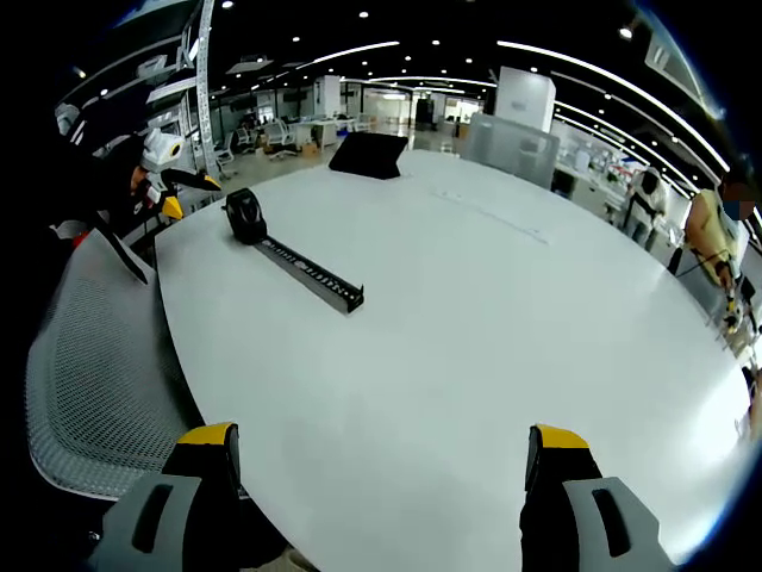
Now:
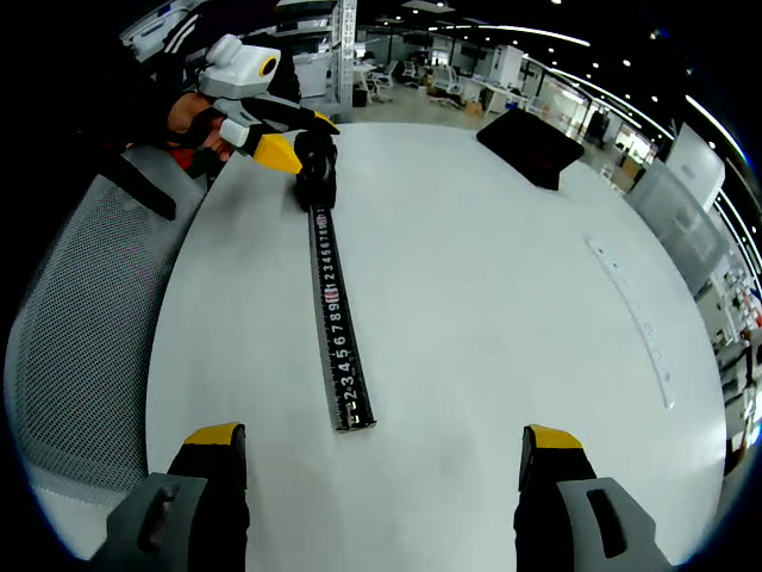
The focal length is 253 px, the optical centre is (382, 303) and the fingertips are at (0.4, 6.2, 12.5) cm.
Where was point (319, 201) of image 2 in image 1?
[256, 236]
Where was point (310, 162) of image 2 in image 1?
[244, 210]
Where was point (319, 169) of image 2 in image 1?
[252, 213]
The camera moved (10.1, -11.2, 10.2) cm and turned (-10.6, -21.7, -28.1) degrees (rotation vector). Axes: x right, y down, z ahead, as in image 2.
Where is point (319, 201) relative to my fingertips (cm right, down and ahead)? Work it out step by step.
Same point in image 1: (256, 236)
Lens distortion: large, but it mostly cancels out here
Corrected for the turn = (256, 236) rotated by (10.6, 21.7, 28.1) degrees = (408, 162)
Parallax in x = 408 − 319 = 89 px
Pixels from centre = 408 − 382 = 26 px
Depth = (focal length × move right − pixels from centre × move ahead) ÷ parallax = (253 × 10.1 − 26 × 10.2) ÷ 89 = (2555.3 − 265.2) ÷ 89 = 2290.1 ÷ 89 = 25.7 cm
Right of the camera ≈ -7.0 cm
Down from the camera ≈ -11.2 cm
From the fingertips = (right, down, depth) − fingertips = (-7.0, -11.2, 25.7) − (0.4, 6.2, 12.5) = (-7.4, -17.4, 13.2) cm
Is that point where the fingertips would close? no
